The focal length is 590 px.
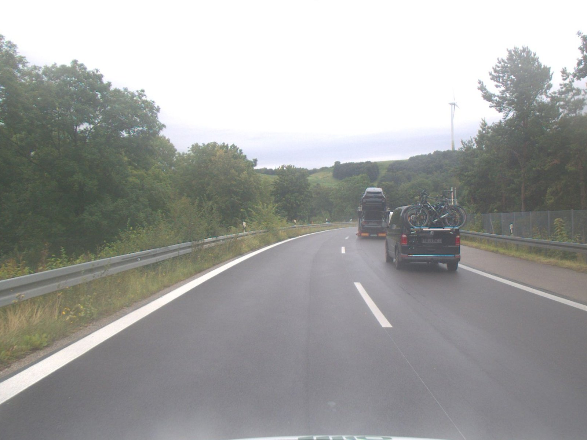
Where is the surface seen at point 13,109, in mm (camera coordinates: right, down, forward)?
(-14707, -5507, 31574)

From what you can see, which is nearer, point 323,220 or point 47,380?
point 47,380

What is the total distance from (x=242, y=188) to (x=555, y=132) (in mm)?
28454

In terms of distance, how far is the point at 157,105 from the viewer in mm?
39819

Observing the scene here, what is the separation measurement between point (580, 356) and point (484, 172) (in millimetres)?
51132

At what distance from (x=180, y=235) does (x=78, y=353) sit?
10.2m

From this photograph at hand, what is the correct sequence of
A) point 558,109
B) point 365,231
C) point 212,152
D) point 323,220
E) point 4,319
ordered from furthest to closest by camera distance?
point 323,220, point 212,152, point 365,231, point 558,109, point 4,319

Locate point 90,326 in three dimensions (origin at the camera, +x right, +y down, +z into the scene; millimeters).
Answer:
(-2751, 1369, 8123)

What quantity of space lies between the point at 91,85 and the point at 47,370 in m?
34.8

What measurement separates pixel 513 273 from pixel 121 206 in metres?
26.3

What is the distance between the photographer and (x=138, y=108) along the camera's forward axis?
40593 millimetres

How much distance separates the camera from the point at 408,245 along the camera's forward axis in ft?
54.5

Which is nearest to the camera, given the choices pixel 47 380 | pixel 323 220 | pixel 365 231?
pixel 47 380

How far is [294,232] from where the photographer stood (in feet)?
149

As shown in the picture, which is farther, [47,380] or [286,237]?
[286,237]

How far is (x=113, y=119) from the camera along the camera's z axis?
126ft

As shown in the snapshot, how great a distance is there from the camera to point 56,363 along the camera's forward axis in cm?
613

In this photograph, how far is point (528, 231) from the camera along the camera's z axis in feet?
87.0

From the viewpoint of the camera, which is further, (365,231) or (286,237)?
(365,231)

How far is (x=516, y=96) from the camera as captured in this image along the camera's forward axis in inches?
1461

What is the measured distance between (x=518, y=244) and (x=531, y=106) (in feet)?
44.9

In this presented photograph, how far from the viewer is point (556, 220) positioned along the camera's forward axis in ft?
71.8

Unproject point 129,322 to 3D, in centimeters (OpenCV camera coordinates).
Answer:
(-230, 137, 838)
